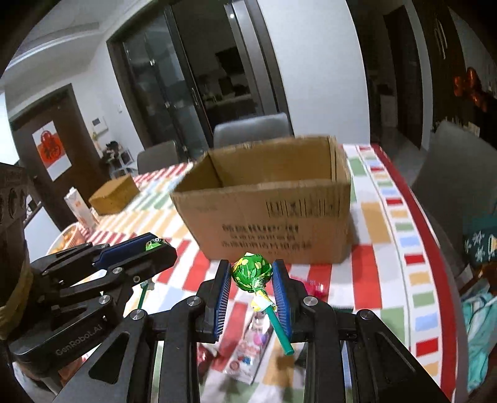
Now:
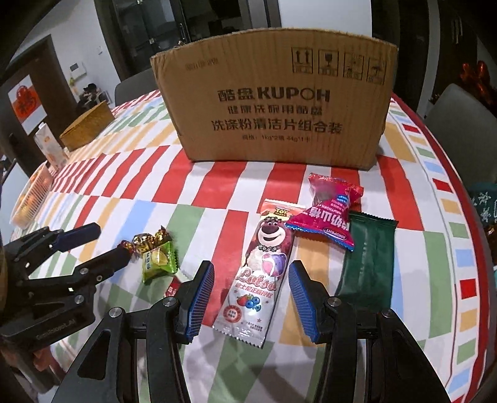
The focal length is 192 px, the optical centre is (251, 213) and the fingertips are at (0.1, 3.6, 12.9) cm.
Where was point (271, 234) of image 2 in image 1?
[260, 321]
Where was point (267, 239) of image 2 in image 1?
[257, 324]
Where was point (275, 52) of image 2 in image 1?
[255, 204]
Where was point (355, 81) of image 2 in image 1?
[315, 217]
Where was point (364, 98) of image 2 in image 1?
[325, 226]
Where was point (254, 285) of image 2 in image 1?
[248, 350]
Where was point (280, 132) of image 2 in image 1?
[268, 249]
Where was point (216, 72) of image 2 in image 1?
[217, 214]
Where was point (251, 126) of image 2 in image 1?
[247, 246]
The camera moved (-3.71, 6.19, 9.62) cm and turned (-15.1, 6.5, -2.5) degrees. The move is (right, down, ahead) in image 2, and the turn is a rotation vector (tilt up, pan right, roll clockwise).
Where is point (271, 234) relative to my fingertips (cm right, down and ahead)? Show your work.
Same point in image 1: (260, 321)
Lens distortion: significant, but it mostly cancels in the depth
Without the rotation = (260, 321) rotated by (15.1, -6.5, 2.5) degrees = (235, 262)
Disparity in x = 235 - 271 = -36 px
Pixels from centre = 235 - 251 = -16 px
Depth = (focal length * move right - pixels from centre * move ahead) / disparity = (192 * (-3.71) - (-16) * 9.62) / (-36) = (-712.32 - (-153.92)) / (-36) = -558.4 / (-36) = 15.5 cm
Right of the camera = (x - centre x) * depth / focal length = (271 - 251) * 15.5 / 192 = 1.6 cm
Down from the camera = (y - centre y) * depth / focal length = (234 - 213) * 15.5 / 192 = 1.7 cm
From the fingertips = (right, down, depth) - fingertips = (1.6, 1.7, 15.5) - (0.1, 3.6, 12.9) = (1.5, -1.9, 2.6) cm
Would the fingertips close on that exact spot? no
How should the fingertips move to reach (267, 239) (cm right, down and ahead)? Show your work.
Same point in image 1: (257, 324)
Lens distortion: significant, but it mostly cancels in the depth
Without the rotation = (257, 324) rotated by (15.1, -6.5, 2.5) degrees = (232, 264)
Disparity in x = 232 - 267 = -35 px
Pixels from centre = 232 - 251 = -19 px
Depth = (focal length * move right - pixels from centre * move ahead) / disparity = (192 * (-3.71) - (-19) * 9.62) / (-35) = (-712.32 - (-182.78)) / (-35) = -529.54 / (-35) = 15.1 cm
Right of the camera = (x - centre x) * depth / focal length = (267 - 251) * 15.1 / 192 = 1.3 cm
Down from the camera = (y - centre y) * depth / focal length = (239 - 213) * 15.1 / 192 = 2.0 cm
From the fingertips = (right, down, depth) - fingertips = (1.3, 2.0, 15.1) - (0.1, 3.6, 12.9) = (1.2, -1.6, 2.2) cm
Would the fingertips close on that exact spot? no
